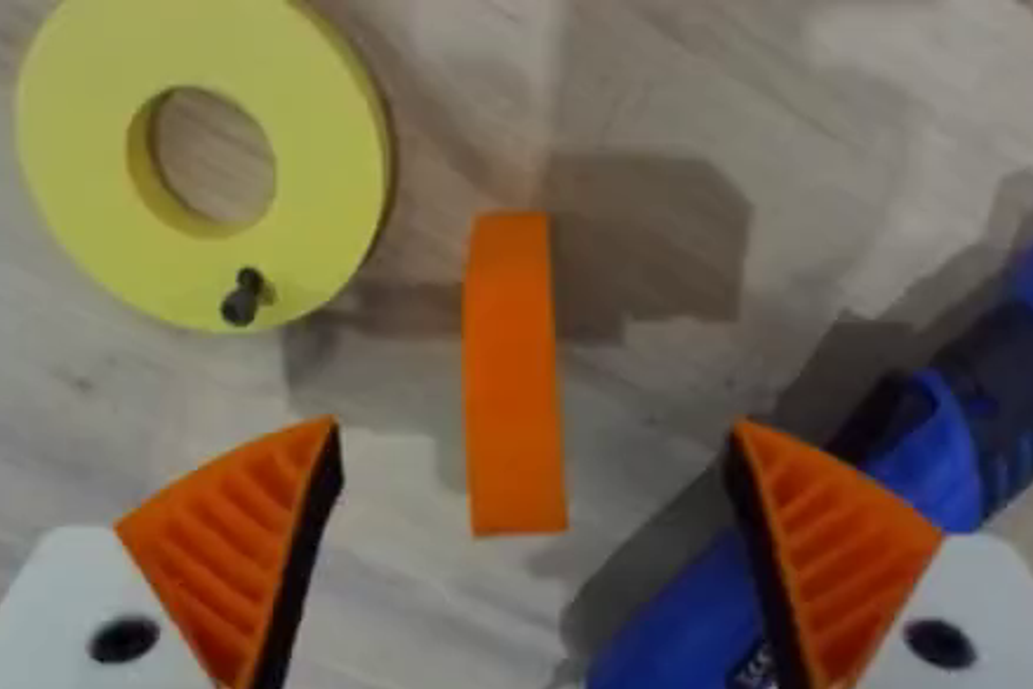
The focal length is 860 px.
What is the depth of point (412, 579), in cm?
29.6
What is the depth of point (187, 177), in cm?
22.7
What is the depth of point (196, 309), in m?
0.231
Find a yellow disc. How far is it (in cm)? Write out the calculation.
Position in the image: (118, 50)
Edges: (24, 165), (389, 165)
Span in pixels = 389 - 24 = 365 px
Physical span ≈ 9.0 cm
Distance = focal length × physical span / span in pixels = 860 × 9.0 / 365 = 21.2 cm
